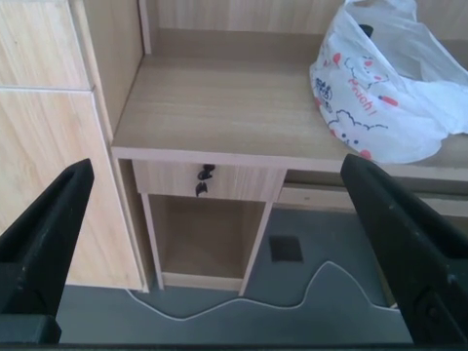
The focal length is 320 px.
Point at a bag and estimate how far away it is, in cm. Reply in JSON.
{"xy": [391, 93], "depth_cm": 44.8}
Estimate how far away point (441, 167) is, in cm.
49.5
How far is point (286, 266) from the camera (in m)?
1.020
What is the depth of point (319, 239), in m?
1.074
